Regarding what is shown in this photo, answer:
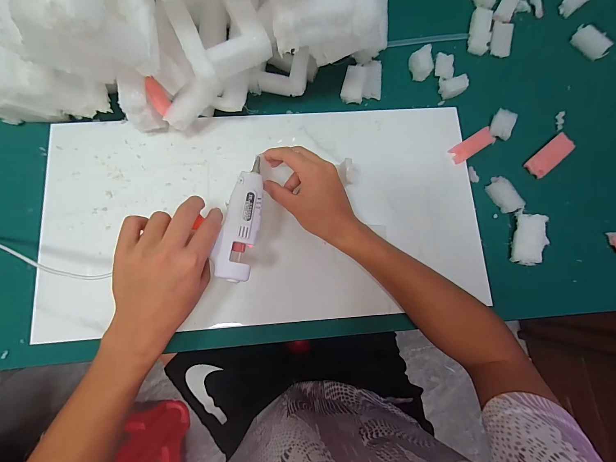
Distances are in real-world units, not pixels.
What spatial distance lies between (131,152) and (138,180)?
0.042 m

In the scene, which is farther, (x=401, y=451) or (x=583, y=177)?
(x=583, y=177)

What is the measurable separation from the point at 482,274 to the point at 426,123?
0.236m

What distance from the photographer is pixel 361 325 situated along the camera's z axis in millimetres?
387

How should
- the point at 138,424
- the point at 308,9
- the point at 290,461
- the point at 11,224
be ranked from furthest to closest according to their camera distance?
the point at 138,424, the point at 11,224, the point at 290,461, the point at 308,9

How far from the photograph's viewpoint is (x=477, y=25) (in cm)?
44.3

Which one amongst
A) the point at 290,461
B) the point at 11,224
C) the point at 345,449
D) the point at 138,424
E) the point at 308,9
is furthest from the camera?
the point at 138,424

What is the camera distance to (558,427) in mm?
233

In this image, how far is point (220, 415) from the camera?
1.535 feet

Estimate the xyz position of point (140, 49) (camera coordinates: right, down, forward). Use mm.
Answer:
(-148, -161, 248)

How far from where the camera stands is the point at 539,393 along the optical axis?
0.272 metres

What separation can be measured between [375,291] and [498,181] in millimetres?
242

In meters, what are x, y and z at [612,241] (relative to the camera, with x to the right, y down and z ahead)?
(0.441, 0.015, 0.406)

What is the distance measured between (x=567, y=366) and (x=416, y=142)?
0.941 m

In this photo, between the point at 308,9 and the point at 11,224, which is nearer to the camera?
the point at 308,9

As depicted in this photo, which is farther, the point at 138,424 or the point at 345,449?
the point at 138,424

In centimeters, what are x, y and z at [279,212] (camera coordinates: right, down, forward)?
(-3.9, -2.5, 38.8)

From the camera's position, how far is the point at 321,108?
0.439 m

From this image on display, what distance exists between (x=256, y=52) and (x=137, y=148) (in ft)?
0.751

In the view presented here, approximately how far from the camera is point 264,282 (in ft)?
1.240

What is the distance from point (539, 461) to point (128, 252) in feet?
1.220

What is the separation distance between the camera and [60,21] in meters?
0.205

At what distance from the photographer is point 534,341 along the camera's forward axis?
0.973 m
